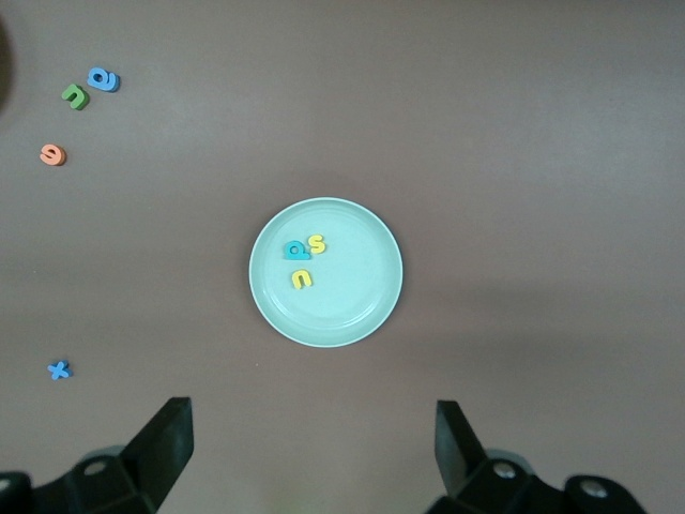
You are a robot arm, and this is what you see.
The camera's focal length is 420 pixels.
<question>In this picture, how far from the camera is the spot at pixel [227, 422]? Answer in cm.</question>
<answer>60.1 centimeters</answer>
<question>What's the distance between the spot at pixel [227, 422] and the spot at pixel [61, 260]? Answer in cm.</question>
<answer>32.1 centimeters</answer>
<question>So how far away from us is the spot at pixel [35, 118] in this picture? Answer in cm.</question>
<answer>52.5 centimeters</answer>
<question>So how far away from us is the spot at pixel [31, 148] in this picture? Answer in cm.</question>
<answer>53.1 centimeters</answer>
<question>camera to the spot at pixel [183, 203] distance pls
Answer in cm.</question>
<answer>54.5 centimeters</answer>
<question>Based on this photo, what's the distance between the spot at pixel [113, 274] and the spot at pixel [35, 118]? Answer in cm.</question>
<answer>22.0 centimeters</answer>
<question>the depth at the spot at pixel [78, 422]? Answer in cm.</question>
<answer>60.0 centimeters</answer>
